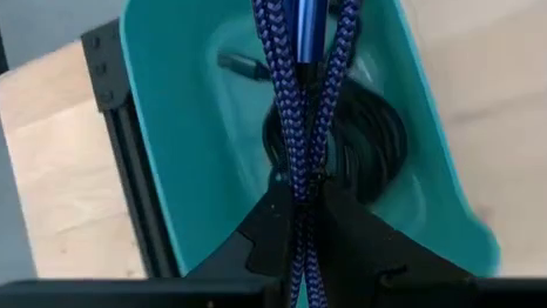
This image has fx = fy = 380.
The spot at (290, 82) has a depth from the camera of 88 mm.
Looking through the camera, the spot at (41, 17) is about 1198 mm away.
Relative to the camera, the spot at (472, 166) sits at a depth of 229 mm.
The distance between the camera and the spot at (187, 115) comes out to 228 mm.
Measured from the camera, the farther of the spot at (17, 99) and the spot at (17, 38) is the spot at (17, 38).
